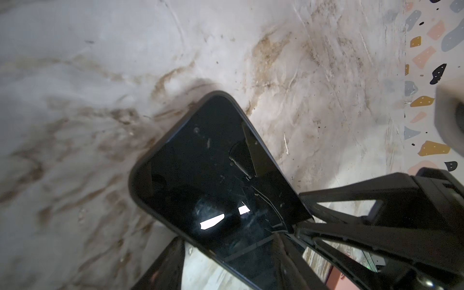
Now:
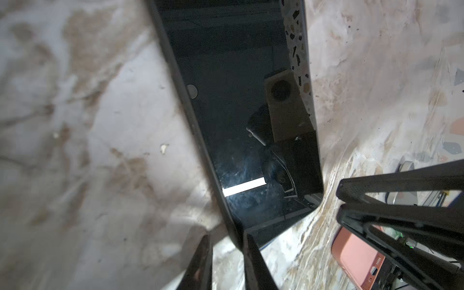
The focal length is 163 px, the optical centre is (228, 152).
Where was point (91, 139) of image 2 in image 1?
[144, 256]
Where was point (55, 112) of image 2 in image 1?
[124, 243]
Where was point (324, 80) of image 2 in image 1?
[304, 168]
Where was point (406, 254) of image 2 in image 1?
moved
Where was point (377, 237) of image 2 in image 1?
moved
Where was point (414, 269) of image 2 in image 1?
moved
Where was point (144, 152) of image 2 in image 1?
hidden
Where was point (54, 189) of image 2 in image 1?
out of view
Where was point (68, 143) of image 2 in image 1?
[129, 262]
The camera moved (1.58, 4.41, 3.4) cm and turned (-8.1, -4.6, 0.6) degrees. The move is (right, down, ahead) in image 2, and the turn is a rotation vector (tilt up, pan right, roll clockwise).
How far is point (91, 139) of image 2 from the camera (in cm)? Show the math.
In image 1: (144, 256)
Lens distortion: small, but non-square pixels can throw off triangulation
Estimated depth ≈ 6.4 cm
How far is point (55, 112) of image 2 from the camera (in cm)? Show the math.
In image 1: (124, 243)
Lens distortion: small, but non-square pixels can throw off triangulation
Estimated depth ≈ 5.8 cm
